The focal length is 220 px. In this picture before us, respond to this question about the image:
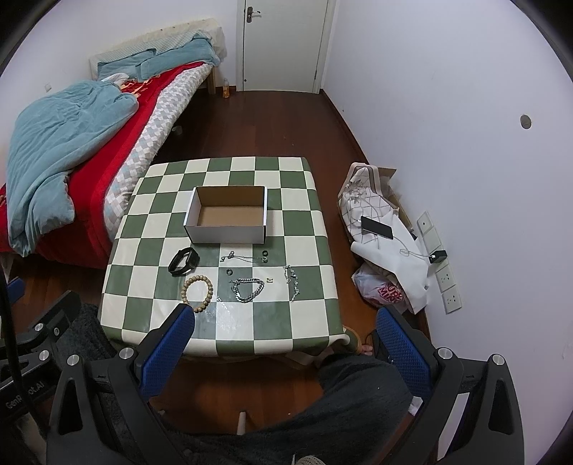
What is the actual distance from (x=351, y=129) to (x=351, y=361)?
1628 millimetres

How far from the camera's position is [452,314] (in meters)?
0.642

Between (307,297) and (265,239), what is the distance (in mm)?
159

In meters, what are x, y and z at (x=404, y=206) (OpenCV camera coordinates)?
(0.597, -0.185, 0.979)

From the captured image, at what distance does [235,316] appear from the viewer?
0.420 m

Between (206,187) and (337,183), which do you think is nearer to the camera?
(206,187)

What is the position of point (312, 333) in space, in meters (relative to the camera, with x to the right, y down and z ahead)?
(0.055, 0.181, 0.415)

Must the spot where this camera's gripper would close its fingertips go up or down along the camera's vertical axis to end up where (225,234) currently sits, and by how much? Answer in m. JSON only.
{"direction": "up", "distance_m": 0.055}

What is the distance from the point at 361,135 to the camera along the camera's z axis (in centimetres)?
137.6

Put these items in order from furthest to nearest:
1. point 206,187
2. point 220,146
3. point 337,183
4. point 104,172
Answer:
1. point 220,146
2. point 337,183
3. point 104,172
4. point 206,187

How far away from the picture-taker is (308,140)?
1.520 meters

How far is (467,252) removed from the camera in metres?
0.593

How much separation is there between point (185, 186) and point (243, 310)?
1.318 feet

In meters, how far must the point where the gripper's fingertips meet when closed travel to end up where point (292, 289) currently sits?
0.339

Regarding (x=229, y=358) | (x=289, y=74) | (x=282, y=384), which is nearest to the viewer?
(x=229, y=358)

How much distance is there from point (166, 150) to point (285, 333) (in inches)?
61.11

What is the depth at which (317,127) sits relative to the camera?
1.648 metres

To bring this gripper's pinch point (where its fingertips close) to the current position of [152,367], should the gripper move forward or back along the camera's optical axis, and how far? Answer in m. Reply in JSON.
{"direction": "back", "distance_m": 0.068}

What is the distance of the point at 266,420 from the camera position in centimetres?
61.8

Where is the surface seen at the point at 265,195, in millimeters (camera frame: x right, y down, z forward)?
(-45, -109, 498)

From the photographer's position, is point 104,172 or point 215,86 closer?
point 104,172

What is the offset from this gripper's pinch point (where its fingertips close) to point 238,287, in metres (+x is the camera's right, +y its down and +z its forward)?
(-0.099, 0.058, 0.324)

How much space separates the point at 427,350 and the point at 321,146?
5.349 feet

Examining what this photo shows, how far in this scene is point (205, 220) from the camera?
531 mm

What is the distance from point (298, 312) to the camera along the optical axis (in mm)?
436

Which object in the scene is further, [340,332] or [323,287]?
[323,287]

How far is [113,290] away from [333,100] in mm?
2239
